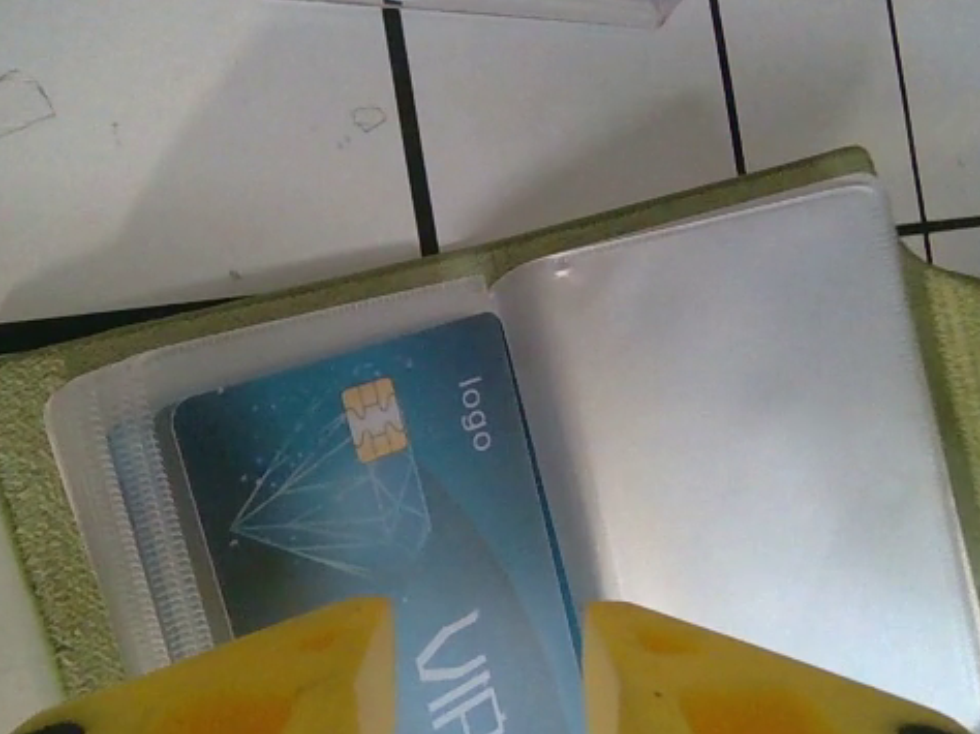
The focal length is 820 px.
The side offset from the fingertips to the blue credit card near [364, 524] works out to 0.017m left.
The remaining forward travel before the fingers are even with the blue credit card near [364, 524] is 0.025m.
